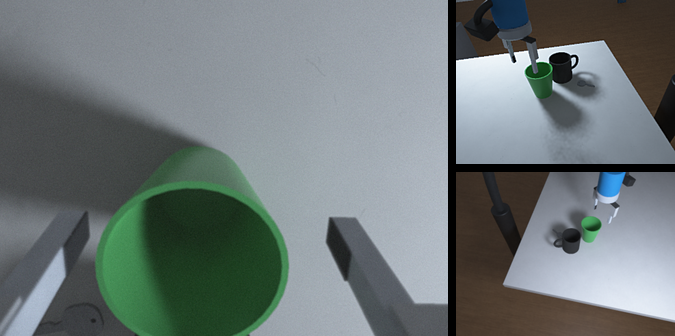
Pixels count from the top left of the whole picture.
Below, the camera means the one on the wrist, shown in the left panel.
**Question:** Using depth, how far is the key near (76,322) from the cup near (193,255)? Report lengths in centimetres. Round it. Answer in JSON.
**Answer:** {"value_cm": 11}

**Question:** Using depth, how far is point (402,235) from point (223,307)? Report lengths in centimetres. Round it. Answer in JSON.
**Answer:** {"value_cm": 14}

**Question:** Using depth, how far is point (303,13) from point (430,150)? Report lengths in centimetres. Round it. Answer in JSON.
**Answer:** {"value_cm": 12}

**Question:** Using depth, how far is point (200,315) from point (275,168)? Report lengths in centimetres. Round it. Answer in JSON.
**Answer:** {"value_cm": 10}

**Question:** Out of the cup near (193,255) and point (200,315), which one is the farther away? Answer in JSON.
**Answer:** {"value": "cup near (193,255)"}

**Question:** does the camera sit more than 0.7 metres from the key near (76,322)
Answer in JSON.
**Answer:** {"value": false}

